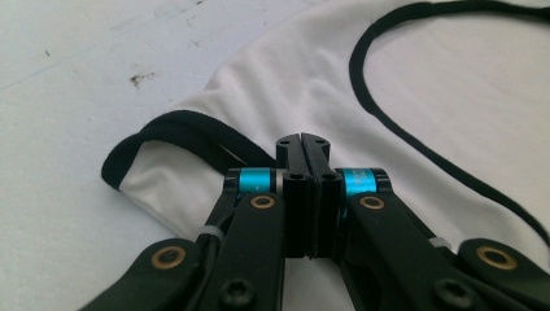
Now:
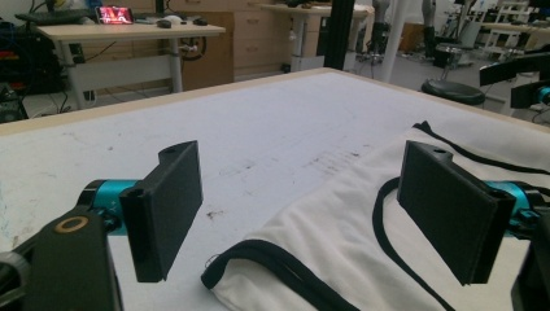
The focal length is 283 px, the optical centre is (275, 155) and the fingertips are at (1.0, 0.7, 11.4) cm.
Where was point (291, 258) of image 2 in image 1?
[225, 130]
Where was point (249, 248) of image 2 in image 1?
[168, 124]
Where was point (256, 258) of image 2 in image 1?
[175, 139]
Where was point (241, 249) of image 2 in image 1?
[157, 127]
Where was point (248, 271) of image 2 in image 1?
[172, 160]
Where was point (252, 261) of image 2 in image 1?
[171, 144]
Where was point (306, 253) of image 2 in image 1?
[255, 123]
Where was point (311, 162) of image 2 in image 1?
out of view
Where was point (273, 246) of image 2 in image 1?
[201, 118]
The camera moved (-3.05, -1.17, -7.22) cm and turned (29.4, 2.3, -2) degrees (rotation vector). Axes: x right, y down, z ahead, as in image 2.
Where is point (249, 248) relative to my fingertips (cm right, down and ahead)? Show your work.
Same point in image 1: (168, 124)
Lens distortion: small
Corrected for the turn = (168, 124) rotated by (-29.4, -2.3, 2) degrees = (144, 272)
Parallax in x = 144 − 249 = -105 px
Pixels from centre = 144 − 275 = -131 px
Depth = (focal length × move right − pixels from centre × move ahead) ÷ parallax = (283 × (-3.05) − (-131) × (-7.22)) ÷ (-105) = (-863.15 − 945.82) ÷ (-105) = -1808.97 ÷ (-105) = 17.2 cm
Right of the camera = (x − centre x) × depth ÷ focal length = (249 − 275) × 17.2 ÷ 283 = -1.6 cm
Down from the camera = (y − centre y) × depth ÷ focal length = (248 − 155) × 17.2 ÷ 283 = 5.7 cm
Offset = (right, down, depth) − fingertips = (-1.6, 5.7, 17.2) − (1.0, 0.7, 11.4) = (-2.6, 5.0, 5.8) cm
Between the fingers? no
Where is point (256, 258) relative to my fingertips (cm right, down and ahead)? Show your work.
Same point in image 1: (175, 139)
Lens distortion: small
Corrected for the turn = (175, 139) rotated by (-29.4, -2.3, 2) degrees = (148, 291)
Parallax in x = 148 − 256 = -108 px
Pixels from centre = 148 − 275 = -127 px
Depth = (focal length × move right − pixels from centre × move ahead) ÷ parallax = (283 × (-3.05) − (-127) × (-7.22)) ÷ (-108) = (-863.15 − 916.94) ÷ (-108) = -1780.09 ÷ (-108) = 16.5 cm
Right of the camera = (x − centre x) × depth ÷ focal length = (256 − 275) × 16.5 ÷ 283 = -1.1 cm
Down from the camera = (y − centre y) × depth ÷ focal length = (258 − 155) × 16.5 ÷ 283 = 6.0 cm
Offset = (right, down, depth) − fingertips = (-1.1, 6.0, 16.5) − (1.0, 0.7, 11.4) = (-2.1, 5.3, 5.1) cm
Between the fingers? no
